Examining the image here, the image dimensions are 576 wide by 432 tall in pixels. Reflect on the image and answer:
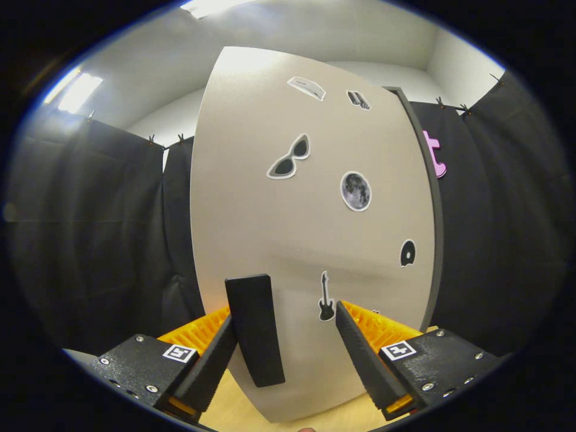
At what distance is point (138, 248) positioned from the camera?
753 millimetres

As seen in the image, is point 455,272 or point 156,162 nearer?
point 455,272

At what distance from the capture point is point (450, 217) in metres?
0.680

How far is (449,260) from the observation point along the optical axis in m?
0.653

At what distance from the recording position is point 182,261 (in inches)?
33.62

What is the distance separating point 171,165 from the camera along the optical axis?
0.917 meters

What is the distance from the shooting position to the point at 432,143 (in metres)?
0.739

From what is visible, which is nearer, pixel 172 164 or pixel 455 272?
pixel 455 272

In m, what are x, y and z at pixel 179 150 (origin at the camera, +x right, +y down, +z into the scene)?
(-0.603, -0.422, 0.925)

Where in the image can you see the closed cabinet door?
(261, 204)

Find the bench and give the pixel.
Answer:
(226, 408)

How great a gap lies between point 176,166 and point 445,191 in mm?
1376

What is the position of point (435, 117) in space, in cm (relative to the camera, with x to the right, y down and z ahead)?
(82.0, -64.7, 72.6)

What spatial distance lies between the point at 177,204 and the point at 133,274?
472 mm

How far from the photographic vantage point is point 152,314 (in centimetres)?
68.7

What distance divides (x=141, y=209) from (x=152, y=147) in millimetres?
416

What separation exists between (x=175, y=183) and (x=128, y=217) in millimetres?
326

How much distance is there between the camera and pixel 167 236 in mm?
868
